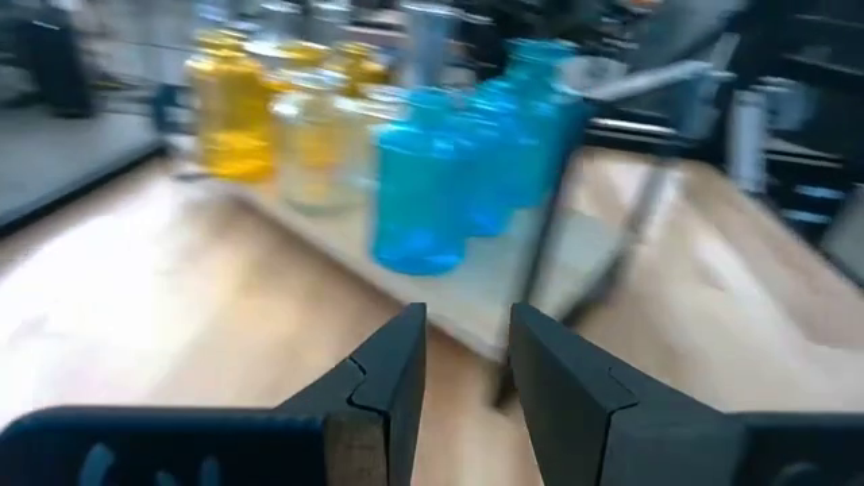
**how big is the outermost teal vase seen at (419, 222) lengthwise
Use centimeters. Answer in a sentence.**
The longest measurement of the outermost teal vase seen at (419, 222) is around 11.5 cm.

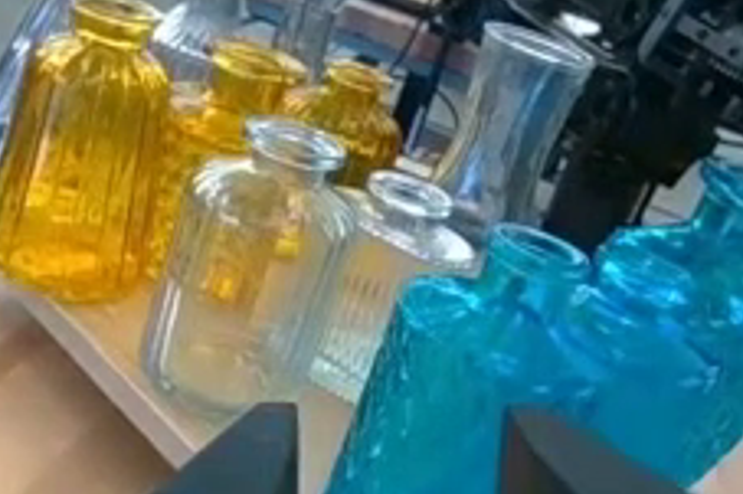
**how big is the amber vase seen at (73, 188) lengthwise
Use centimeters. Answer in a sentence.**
The longest measurement of the amber vase seen at (73, 188) is around 11.6 cm.

